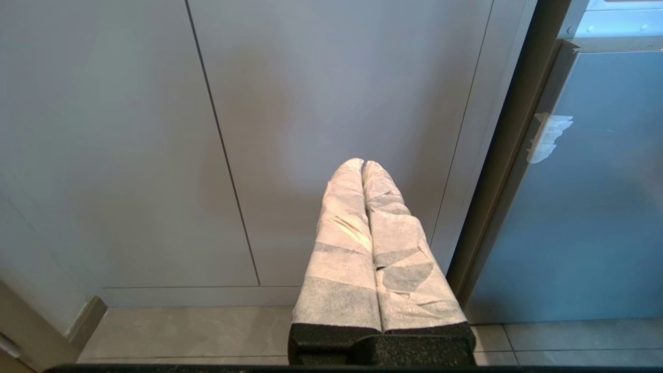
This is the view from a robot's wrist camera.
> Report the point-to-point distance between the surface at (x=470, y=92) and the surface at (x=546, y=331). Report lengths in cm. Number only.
74.3
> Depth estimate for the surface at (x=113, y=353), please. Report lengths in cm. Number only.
91.4
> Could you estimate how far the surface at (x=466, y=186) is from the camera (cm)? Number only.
72.3
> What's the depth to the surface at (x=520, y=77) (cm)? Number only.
57.8
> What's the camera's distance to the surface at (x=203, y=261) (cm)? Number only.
86.4
